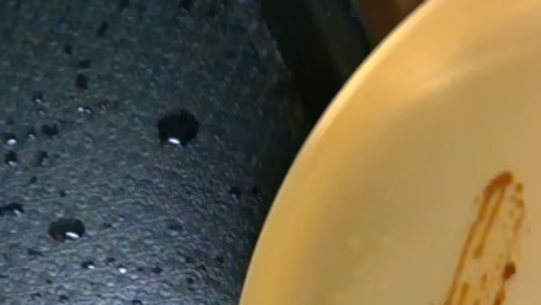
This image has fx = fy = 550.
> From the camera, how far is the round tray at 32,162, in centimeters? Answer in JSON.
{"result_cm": 12.9}
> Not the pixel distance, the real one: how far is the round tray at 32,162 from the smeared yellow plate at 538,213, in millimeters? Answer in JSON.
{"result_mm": 115}
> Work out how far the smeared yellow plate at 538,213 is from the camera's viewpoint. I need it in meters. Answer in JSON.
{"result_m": 0.119}
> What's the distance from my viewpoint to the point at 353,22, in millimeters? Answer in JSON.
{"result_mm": 126}
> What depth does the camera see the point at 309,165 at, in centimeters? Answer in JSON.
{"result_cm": 11.3}
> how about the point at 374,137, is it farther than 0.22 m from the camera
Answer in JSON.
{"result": false}
